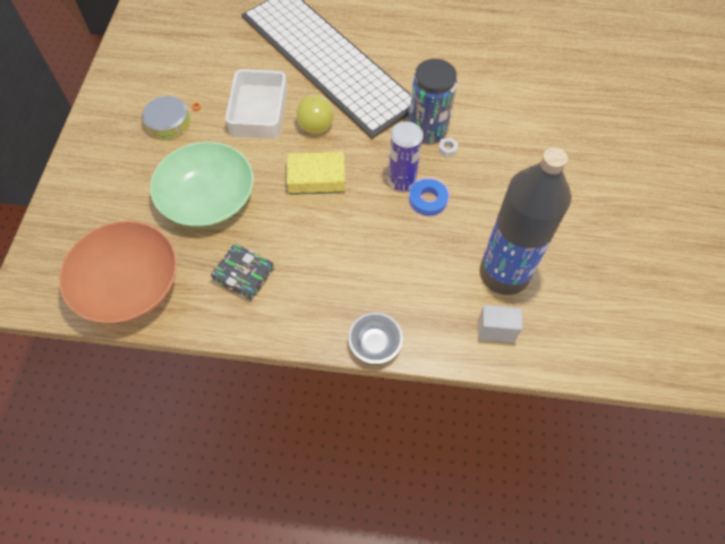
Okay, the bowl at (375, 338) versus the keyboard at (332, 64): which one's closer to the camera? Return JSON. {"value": "bowl"}
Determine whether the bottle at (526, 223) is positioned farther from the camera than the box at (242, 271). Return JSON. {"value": false}
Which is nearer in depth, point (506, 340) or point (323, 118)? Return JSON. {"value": "point (506, 340)"}
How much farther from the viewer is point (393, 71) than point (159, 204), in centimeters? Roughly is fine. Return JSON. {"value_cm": 20}
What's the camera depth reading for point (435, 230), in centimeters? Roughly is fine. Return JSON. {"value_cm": 112}
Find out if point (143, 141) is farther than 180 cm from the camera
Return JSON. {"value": false}
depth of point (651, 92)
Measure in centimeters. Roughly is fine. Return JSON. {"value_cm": 128}
